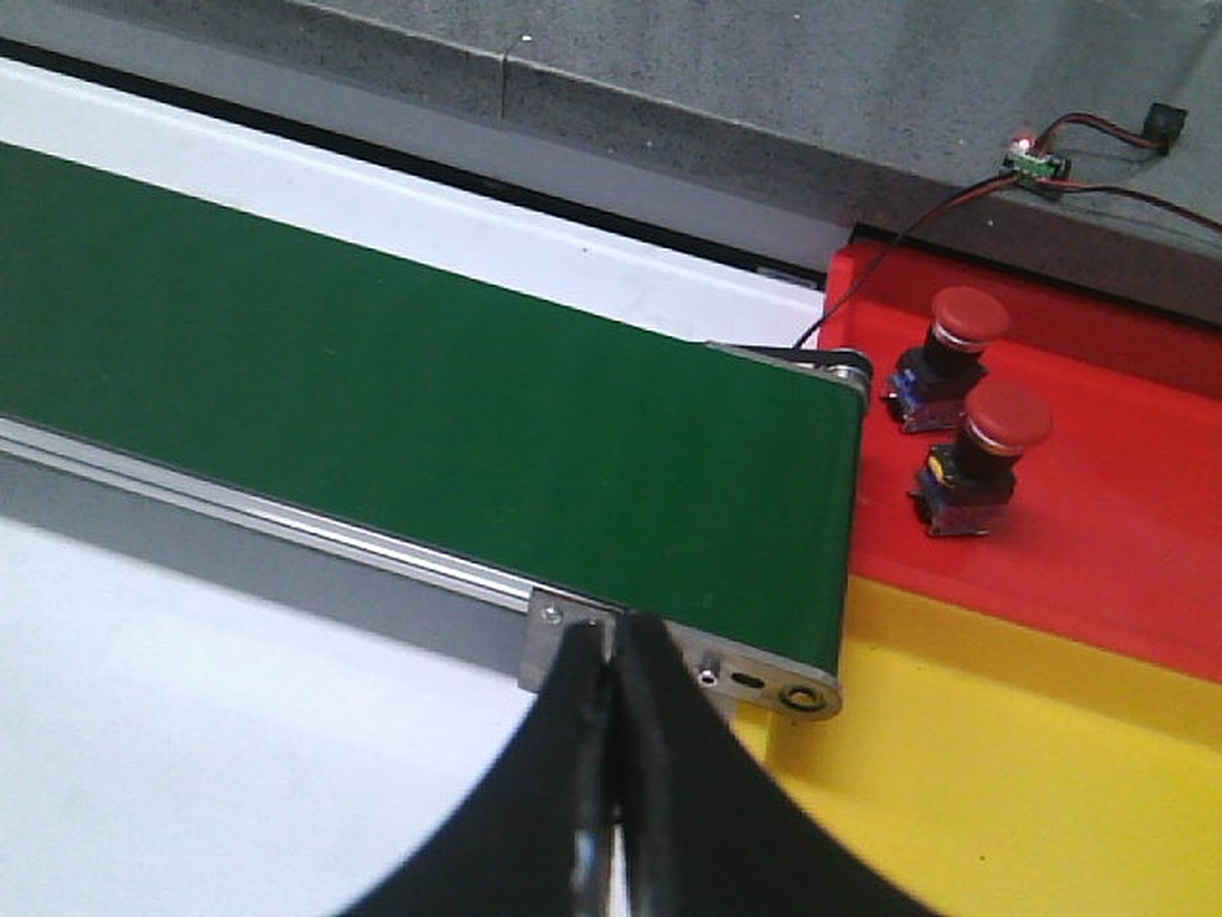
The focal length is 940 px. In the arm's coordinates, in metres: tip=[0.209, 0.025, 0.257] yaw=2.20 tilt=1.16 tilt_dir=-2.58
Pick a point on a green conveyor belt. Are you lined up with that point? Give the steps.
Green conveyor belt: pixel (384, 383)
Where the gripper would land if lowered vertically: below the picture
Gap right in the picture ≈ -0.072 m
Gap up in the picture ≈ 0.229 m
Picture right, in the arm's axes = (cos(yaw), sin(yaw)) = (cos(2.20), sin(2.20)) = (-0.589, 0.808)
Picture up, in the arm's axes = (-sin(yaw), cos(yaw)) = (-0.808, -0.589)
Move = gap right × picture right + gap up × picture up = -0.072 × (-0.589, 0.808) + 0.229 × (-0.808, -0.589) = (-0.143, -0.193) m
New position = tip + move = (0.209, 0.025) + (-0.143, -0.193) = (0.066, -0.168) m
Distance to move = √((-0.143)² + (-0.193)²) = 0.240 m
Lined up (within 0.02 m)? 0.240 ≥ 0.02, so no
